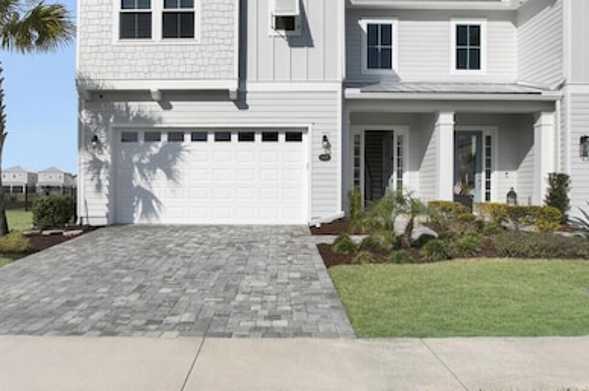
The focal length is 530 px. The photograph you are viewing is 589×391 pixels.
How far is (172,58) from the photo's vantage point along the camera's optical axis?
13423 millimetres

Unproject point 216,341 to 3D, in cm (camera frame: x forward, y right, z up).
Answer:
(511, -76, -143)

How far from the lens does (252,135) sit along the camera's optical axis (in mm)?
14125

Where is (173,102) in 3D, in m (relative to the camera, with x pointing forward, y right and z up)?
(13.81, -3.17, 2.45)

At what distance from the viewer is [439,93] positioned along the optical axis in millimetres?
14056

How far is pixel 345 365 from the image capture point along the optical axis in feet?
14.7

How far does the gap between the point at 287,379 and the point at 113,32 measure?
11859mm

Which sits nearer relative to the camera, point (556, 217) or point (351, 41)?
point (556, 217)

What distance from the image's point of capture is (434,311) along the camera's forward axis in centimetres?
613

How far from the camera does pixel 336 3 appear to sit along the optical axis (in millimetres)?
13800

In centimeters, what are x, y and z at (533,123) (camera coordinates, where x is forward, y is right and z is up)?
(1525, 686, 206)

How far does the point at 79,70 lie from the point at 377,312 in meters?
10.9

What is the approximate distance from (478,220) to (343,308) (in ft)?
23.2

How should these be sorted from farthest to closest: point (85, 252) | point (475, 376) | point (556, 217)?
point (556, 217)
point (85, 252)
point (475, 376)

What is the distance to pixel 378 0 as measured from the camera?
1597cm

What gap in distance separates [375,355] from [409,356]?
293 millimetres

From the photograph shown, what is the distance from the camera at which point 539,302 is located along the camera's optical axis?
21.7 ft

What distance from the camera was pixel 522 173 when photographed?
15.7m

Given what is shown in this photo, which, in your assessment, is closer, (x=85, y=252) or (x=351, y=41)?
(x=85, y=252)

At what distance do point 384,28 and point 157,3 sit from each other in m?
6.72

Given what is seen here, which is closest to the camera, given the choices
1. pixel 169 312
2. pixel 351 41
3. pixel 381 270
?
pixel 169 312

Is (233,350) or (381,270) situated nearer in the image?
(233,350)

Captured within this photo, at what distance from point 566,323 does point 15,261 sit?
8.69 meters
